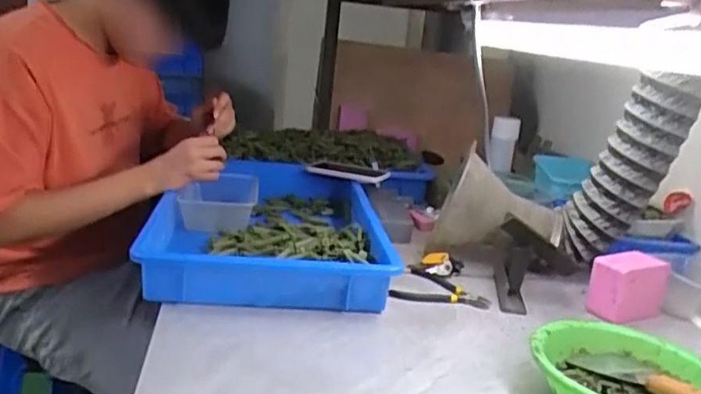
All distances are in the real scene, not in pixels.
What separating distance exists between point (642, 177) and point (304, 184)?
653mm

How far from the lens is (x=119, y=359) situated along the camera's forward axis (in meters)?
1.064

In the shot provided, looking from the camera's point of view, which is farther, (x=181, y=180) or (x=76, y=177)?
(x=76, y=177)

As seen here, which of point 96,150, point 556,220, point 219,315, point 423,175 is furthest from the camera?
point 423,175

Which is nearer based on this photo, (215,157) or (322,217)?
(215,157)

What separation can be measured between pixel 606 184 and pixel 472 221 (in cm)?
21.9

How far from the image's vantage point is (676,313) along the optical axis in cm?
101.0

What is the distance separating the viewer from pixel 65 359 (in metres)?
1.102

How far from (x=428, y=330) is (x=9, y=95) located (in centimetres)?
80.2

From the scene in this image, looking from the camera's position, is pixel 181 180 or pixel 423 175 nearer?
pixel 181 180

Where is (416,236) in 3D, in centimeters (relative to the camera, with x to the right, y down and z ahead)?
(12.7, 7.6, 122.8)

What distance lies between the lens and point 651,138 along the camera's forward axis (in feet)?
3.236

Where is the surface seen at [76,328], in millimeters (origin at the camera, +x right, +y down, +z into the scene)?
(-488, 233, 1099)

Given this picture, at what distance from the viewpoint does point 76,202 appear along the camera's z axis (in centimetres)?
104.6

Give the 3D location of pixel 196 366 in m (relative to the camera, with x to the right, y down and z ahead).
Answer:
(-0.177, 0.194, 0.719)

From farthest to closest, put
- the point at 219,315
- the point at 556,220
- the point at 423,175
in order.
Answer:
the point at 423,175 > the point at 556,220 > the point at 219,315

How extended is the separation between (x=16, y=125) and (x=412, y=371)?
2.529 ft

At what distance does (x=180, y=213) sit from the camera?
1.099m

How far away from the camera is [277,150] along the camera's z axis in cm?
151.5

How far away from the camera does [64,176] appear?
50.24 inches

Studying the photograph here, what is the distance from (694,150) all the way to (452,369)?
630 mm

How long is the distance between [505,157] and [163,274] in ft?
3.329

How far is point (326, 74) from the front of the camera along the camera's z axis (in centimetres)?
166.6
